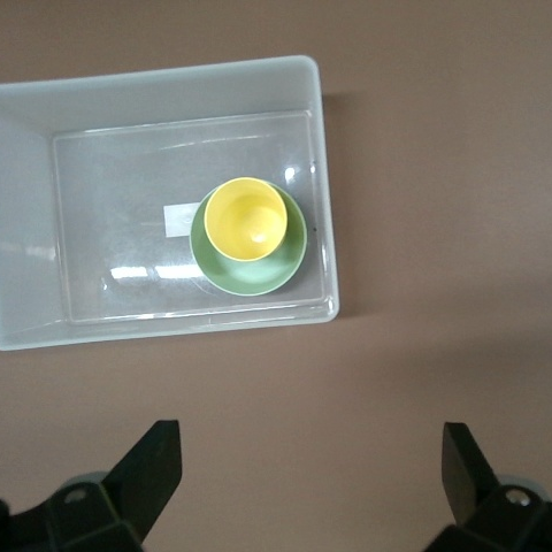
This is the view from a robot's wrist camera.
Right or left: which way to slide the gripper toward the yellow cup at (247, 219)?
That's left.
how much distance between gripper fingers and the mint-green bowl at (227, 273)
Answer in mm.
Around 347 millimetres, I'd say.
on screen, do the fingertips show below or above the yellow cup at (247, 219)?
In the photo, the fingertips are below the yellow cup at (247, 219).
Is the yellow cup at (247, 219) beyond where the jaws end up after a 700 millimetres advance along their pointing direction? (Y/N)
N
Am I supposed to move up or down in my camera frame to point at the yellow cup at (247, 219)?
Should be up.
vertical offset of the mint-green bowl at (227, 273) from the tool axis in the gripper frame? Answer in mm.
Go 42 millimetres up.
